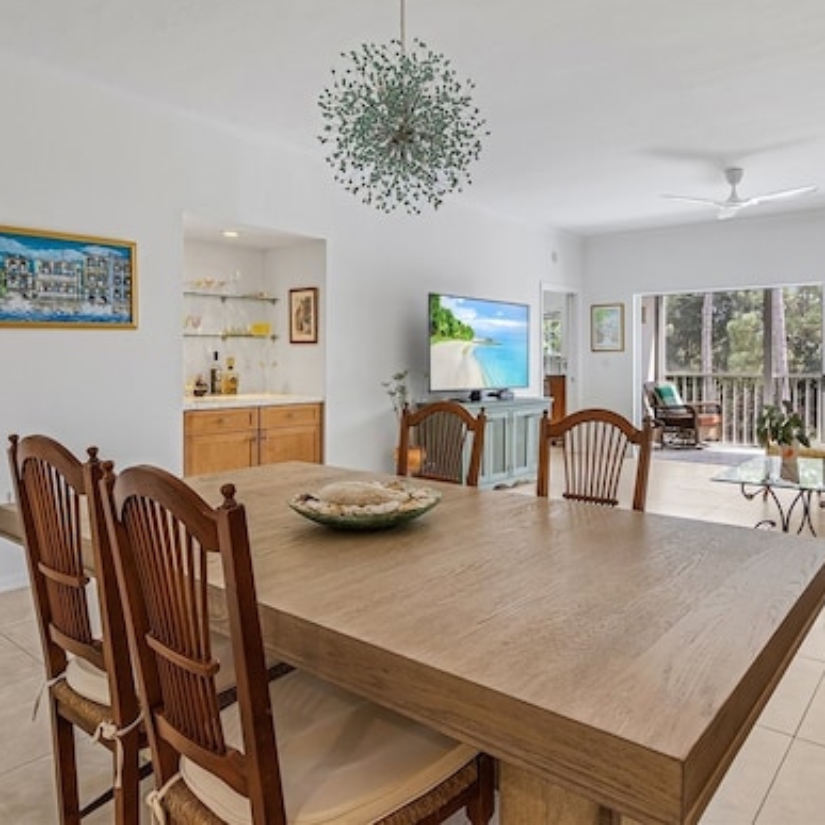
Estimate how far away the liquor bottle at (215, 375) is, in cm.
491.4
